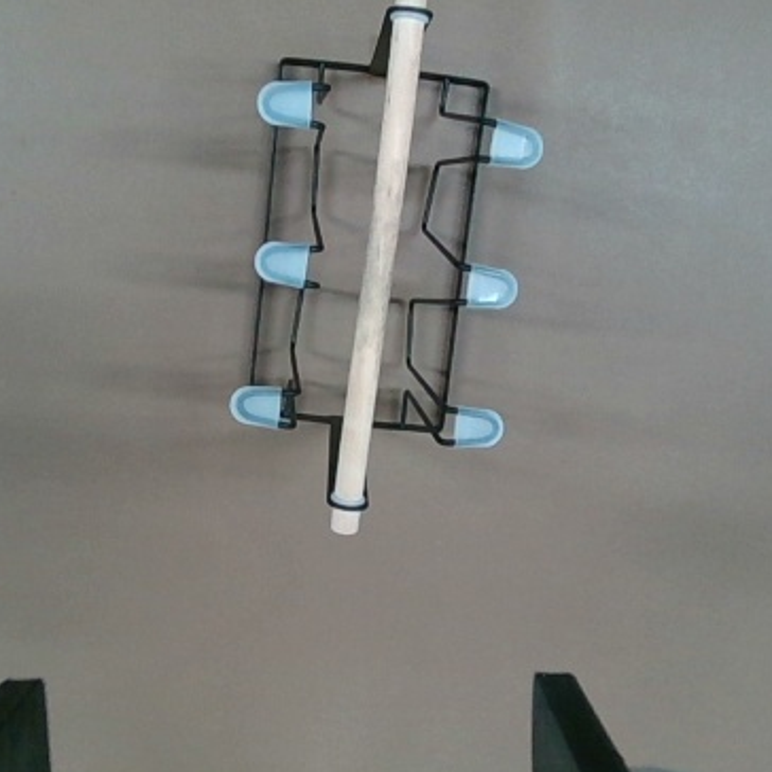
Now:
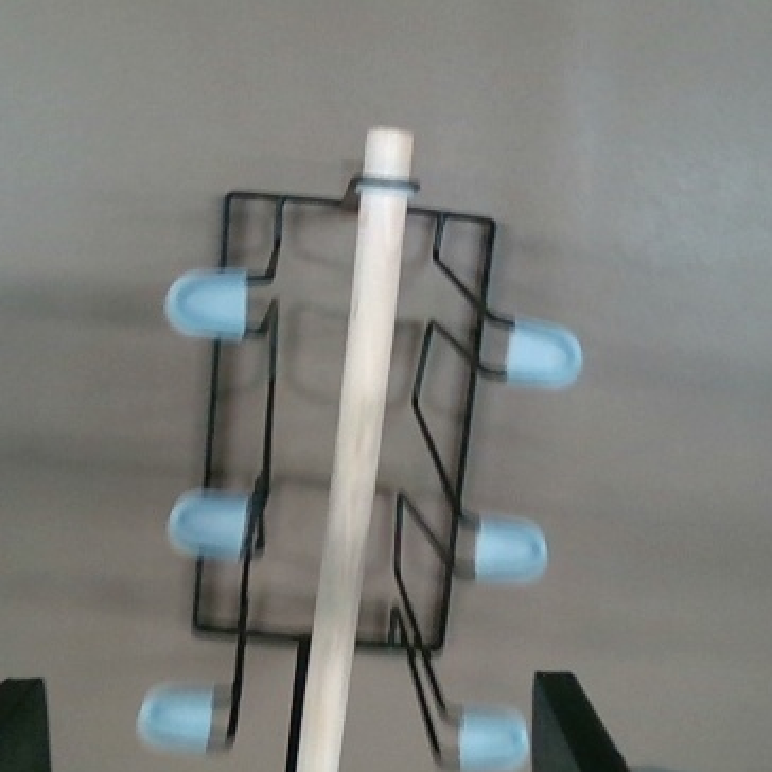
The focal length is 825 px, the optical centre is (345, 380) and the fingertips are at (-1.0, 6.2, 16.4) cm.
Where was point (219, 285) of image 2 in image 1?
[293, 90]
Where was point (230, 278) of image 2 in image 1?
[300, 86]
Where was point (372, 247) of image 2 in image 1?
[400, 53]
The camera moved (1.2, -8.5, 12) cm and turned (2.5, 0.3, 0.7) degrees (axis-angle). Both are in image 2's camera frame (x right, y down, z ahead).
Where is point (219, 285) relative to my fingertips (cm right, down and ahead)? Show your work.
Match in image 1: (293, 90)
Lens distortion: small
Without the rotation = (293, 90) rotated by (-2.5, -0.3, -0.7) degrees = (286, 130)
Parallax in y = 130 - 285 = -155 px
Pixels from centre = 130 - 380 = -250 px
Depth = (focal length × move down - pixels from centre × move ahead) / parallax = (825 × (-8.5) - (-250) × 12) / (-155) = (-7012.5 - (-3000)) / (-155) = -4012.5 / (-155) = 25.9 cm
Right of the camera = (x - centre x) × depth / focal length = (219 - 345) × 25.9 / 825 = -4.0 cm
Down from the camera = (y - centre y) × depth / focal length = (285 - 380) × 25.9 / 825 = -3.0 cm
From the fingertips = (right, down, depth) - fingertips = (-4.0, -3.0, 25.9) - (-1.0, 6.2, 16.4) = (-3.0, -9.2, 9.5) cm
Would the fingertips close on that exact spot? no
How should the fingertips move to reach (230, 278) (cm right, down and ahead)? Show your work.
Match in image 1: (300, 86)
Lens distortion: small
Without the rotation = (300, 86) rotated by (-2.5, -0.3, -0.7) degrees = (293, 126)
Parallax in y = 126 - 278 = -152 px
Pixels from centre = 126 - 380 = -254 px
Depth = (focal length × move down - pixels from centre × move ahead) / parallax = (825 × (-8.5) - (-254) × 12) / (-152) = (-7012.5 - (-3048)) / (-152) = -3964.5 / (-152) = 26.1 cm
Right of the camera = (x - centre x) × depth / focal length = (230 - 345) × 26.1 / 825 = -3.6 cm
Down from the camera = (y - centre y) × depth / focal length = (278 - 380) × 26.1 / 825 = -3.2 cm
From the fingertips = (right, down, depth) - fingertips = (-3.6, -3.2, 26.1) - (-1.0, 6.2, 16.4) = (-2.6, -9.4, 9.7) cm
Would the fingertips close on that exact spot? no
